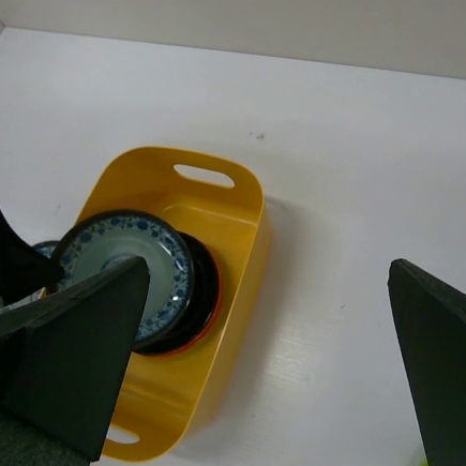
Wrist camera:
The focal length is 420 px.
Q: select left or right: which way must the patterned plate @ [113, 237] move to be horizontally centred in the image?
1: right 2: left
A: 1
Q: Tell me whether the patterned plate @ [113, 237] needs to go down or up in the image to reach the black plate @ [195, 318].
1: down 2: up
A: 1
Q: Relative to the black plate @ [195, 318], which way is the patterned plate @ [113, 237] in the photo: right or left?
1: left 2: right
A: 1
